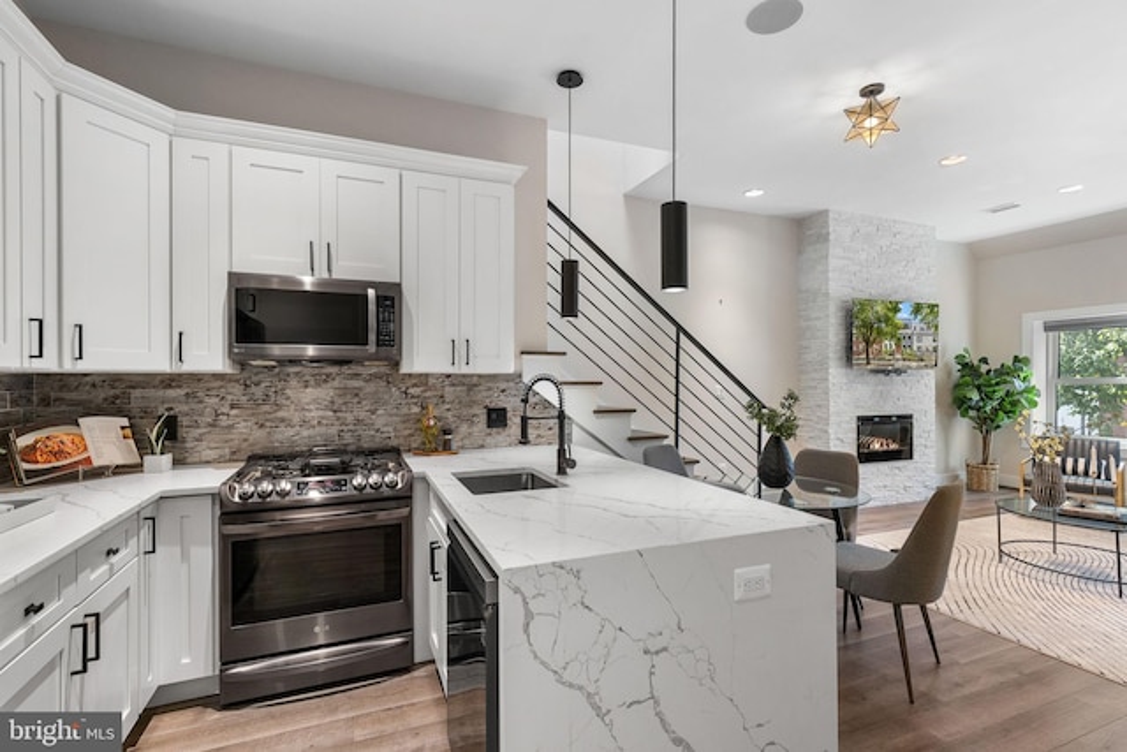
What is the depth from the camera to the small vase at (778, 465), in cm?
292.2
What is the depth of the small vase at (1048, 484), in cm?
370.1
